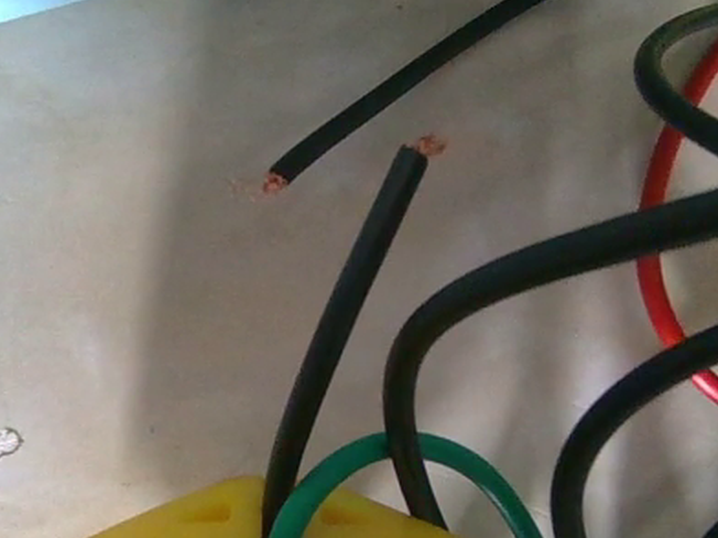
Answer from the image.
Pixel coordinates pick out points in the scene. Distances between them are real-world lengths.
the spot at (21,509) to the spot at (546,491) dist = 7 cm.
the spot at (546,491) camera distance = 10 cm.
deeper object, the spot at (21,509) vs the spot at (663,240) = The spot at (21,509).
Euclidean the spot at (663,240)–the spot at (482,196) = 6 cm.
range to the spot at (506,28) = 12 cm.
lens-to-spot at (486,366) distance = 11 cm.
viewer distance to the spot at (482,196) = 11 cm.
